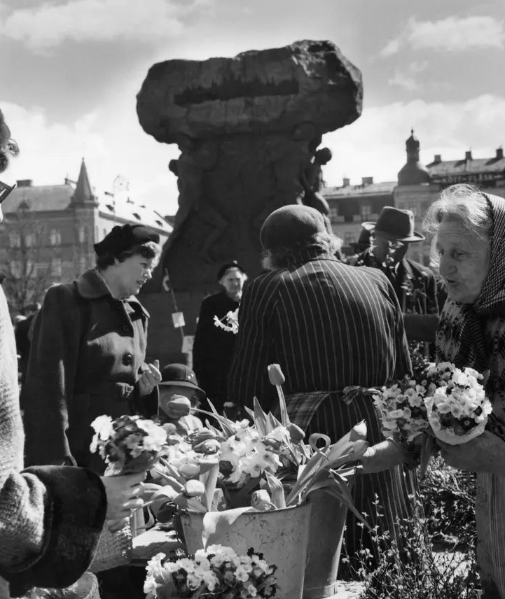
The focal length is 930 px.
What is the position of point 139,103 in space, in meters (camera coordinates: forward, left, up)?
(9.76, 1.19, 2.07)

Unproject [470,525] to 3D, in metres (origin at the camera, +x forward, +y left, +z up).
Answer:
(5.37, -1.25, -1.31)

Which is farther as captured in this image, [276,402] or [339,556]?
[276,402]

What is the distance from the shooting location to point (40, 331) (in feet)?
13.7

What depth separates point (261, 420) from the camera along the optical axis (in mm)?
2475

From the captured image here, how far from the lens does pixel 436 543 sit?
5358 millimetres

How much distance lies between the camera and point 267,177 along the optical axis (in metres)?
9.64

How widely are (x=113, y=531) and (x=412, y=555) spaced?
123cm

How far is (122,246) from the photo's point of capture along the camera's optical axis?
4.39 metres

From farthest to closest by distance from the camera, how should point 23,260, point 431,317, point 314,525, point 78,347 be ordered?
point 23,260 → point 431,317 → point 78,347 → point 314,525

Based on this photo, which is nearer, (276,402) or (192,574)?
(192,574)

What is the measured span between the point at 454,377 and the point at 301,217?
1190 mm

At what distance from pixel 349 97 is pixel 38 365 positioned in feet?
20.4

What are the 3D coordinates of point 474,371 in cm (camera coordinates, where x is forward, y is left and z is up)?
(226, -54, -18)

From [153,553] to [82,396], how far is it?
5.56 ft

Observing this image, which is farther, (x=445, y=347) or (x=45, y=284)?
(x=45, y=284)

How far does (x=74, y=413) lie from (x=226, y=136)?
5859mm

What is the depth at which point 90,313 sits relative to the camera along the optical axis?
4.29 metres

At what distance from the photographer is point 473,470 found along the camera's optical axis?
7.89 ft

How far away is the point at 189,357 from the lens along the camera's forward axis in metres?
9.41

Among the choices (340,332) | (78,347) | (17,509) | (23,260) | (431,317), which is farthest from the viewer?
(23,260)

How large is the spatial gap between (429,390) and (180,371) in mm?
4089

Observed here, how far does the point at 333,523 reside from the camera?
8.35 ft
